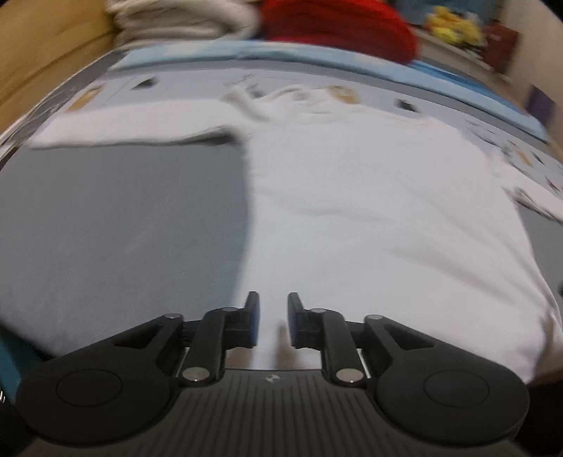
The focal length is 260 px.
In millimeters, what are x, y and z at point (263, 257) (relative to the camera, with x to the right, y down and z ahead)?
(-11, 19, 239)

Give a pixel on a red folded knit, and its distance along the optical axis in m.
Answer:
(337,27), 0.659 m

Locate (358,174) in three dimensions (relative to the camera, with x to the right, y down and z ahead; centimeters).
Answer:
(10.8, -8.0, 32.1)

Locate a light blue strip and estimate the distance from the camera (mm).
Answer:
[316, 56], 612 mm

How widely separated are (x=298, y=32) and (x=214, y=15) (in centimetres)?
29.0

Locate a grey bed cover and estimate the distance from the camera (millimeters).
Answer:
(123, 225), 250 millimeters

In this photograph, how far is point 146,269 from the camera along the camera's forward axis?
0.223 metres

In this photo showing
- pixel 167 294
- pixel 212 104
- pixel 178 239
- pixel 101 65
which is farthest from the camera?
pixel 101 65

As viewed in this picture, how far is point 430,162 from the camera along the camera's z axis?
0.364 meters

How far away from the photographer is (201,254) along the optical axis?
0.236 meters

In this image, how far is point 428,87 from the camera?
627 mm

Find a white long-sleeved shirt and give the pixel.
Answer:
(369,204)

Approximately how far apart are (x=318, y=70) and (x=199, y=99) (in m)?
0.342

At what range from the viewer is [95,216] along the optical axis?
0.254 meters

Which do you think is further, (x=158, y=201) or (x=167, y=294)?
(x=158, y=201)

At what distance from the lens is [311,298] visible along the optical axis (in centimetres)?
21.8

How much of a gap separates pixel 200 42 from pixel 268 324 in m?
0.829

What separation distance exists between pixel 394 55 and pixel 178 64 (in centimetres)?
74.3

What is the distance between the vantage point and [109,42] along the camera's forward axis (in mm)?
678

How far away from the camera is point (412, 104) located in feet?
1.705

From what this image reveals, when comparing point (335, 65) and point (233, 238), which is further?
point (335, 65)
